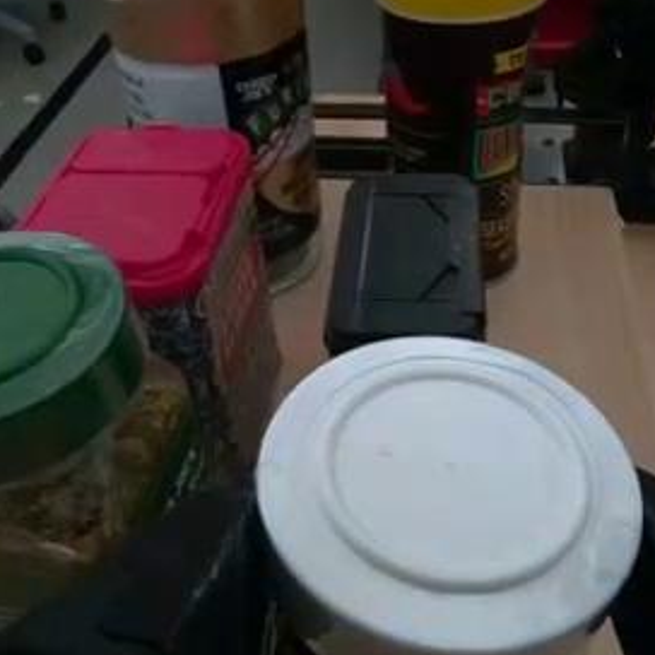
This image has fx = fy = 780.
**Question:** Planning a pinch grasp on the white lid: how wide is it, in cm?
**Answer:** About 4.4 cm.

